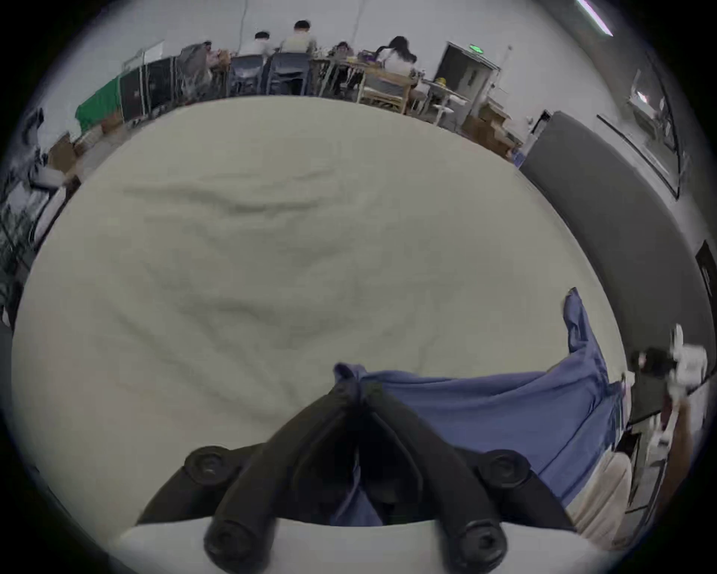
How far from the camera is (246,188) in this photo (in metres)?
0.26

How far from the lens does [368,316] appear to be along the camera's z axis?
0.20m

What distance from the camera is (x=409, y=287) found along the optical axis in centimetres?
23.4

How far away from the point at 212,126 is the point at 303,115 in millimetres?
277

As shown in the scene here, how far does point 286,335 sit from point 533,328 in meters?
0.34

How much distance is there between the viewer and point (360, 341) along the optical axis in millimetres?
190

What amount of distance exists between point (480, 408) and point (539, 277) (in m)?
0.33

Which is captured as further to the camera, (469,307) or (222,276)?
(469,307)

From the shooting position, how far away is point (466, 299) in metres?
0.24

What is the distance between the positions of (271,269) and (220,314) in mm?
69

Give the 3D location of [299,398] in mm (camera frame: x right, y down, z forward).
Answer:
(-48, 90, 153)

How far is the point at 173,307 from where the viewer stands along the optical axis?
0.16 m

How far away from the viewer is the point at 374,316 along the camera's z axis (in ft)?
0.68

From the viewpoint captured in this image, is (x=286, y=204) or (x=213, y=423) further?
(x=286, y=204)

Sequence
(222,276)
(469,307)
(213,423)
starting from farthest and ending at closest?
(469,307)
(222,276)
(213,423)

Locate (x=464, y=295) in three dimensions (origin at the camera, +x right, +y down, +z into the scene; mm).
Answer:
(133, 9, 248)

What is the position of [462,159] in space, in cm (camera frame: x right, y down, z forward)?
(34.5, -43.1, 57.2)

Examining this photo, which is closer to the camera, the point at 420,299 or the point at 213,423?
the point at 213,423

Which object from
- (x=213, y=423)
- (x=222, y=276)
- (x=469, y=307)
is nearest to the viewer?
(x=213, y=423)

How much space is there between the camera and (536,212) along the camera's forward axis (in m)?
0.54

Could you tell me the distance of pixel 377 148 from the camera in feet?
1.40

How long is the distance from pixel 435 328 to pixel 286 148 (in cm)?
41.3

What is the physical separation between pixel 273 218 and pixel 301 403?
0.21m
